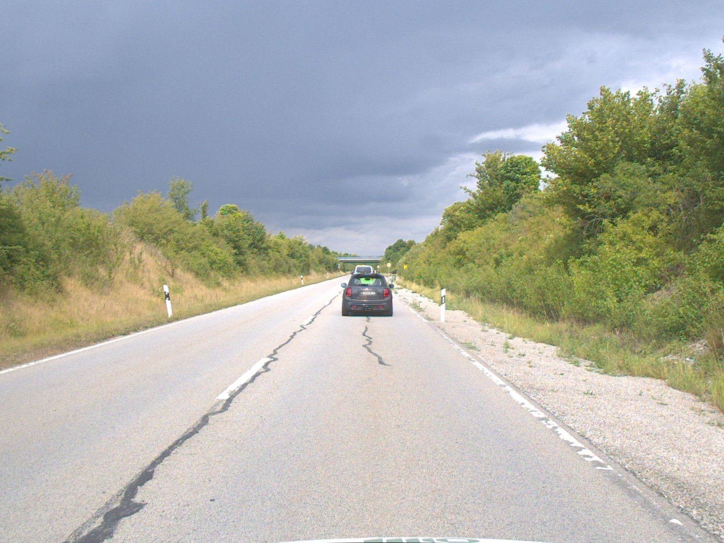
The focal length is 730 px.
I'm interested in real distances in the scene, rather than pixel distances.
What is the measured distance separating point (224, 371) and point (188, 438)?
4526mm

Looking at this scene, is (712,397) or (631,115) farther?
(631,115)

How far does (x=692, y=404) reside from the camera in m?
9.74

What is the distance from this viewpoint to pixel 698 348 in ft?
42.1

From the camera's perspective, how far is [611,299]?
17.2 metres

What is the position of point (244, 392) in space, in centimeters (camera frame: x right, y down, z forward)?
(-148, 144, 922)

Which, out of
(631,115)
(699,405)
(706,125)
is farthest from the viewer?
(631,115)

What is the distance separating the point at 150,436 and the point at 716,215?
16296mm

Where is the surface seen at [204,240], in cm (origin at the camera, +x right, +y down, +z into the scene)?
(-1253, -237, 5856)

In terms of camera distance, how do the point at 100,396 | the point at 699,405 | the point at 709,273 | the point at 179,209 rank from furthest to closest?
1. the point at 179,209
2. the point at 709,273
3. the point at 699,405
4. the point at 100,396

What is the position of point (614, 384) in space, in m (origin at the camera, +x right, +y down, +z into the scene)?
(3.83, 1.63, 11.01)

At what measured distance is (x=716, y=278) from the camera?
546 inches

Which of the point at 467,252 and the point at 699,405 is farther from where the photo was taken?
the point at 467,252

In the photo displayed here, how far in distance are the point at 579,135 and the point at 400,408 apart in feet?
58.5

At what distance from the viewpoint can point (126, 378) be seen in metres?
10.4

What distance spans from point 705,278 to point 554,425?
812 centimetres

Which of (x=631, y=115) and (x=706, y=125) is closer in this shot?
(x=706, y=125)

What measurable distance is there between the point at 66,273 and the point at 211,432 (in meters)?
22.2

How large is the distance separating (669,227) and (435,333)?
703cm

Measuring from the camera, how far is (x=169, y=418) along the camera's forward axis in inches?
301

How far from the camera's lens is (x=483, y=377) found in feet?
34.7

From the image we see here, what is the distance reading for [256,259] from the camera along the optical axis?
77204 millimetres

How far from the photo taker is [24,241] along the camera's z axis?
2414cm
